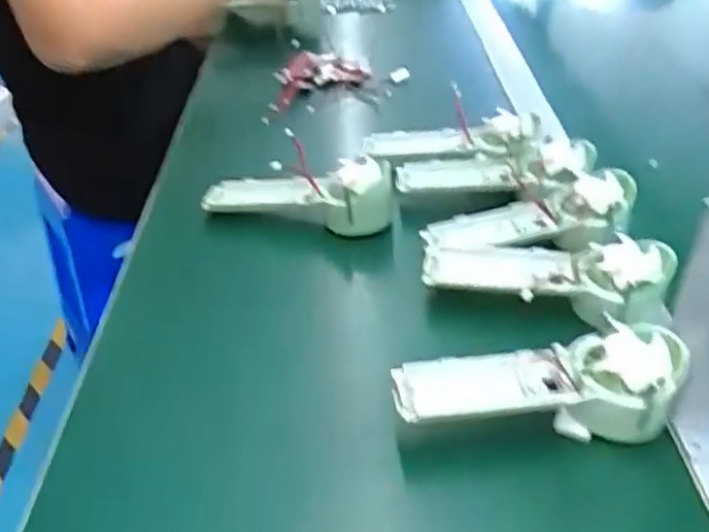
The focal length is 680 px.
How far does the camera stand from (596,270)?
522 mm

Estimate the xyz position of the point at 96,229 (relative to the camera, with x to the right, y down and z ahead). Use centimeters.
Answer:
(-46.4, -6.6, 120.9)

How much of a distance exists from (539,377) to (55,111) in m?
0.857

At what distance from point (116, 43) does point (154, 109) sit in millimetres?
199

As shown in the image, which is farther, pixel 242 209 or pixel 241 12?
pixel 241 12

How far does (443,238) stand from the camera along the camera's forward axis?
56.8cm

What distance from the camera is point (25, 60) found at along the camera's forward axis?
1007 mm

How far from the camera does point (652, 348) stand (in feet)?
1.384

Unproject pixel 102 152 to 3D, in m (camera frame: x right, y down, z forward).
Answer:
(-0.366, -0.165, 0.976)

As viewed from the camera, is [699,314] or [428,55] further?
[428,55]

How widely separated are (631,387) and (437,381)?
115 millimetres

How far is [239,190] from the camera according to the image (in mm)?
646

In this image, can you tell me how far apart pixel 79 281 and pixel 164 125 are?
1.843 ft

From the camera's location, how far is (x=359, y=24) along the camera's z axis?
104.6cm

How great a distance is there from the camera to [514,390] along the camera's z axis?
436 millimetres

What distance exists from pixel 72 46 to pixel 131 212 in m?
0.264

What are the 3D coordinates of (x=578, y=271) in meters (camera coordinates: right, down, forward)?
(0.169, 0.004, 0.522)

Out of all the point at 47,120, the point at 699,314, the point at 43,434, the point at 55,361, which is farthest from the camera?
the point at 55,361

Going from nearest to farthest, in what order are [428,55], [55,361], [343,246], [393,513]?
[343,246] → [393,513] → [428,55] → [55,361]

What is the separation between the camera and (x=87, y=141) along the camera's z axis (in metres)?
0.990

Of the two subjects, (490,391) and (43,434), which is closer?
(490,391)

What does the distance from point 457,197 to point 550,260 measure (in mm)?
103

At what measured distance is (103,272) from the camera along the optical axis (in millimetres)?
1270
